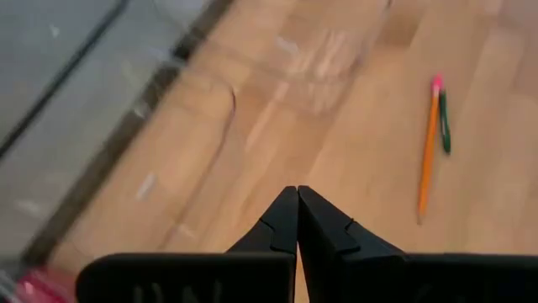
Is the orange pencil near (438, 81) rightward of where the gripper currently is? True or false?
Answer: true
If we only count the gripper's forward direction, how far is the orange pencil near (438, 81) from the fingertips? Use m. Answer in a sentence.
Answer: Along the tool axis, the orange pencil near (438, 81) sits beyond the tool tip by 0.283 metres.
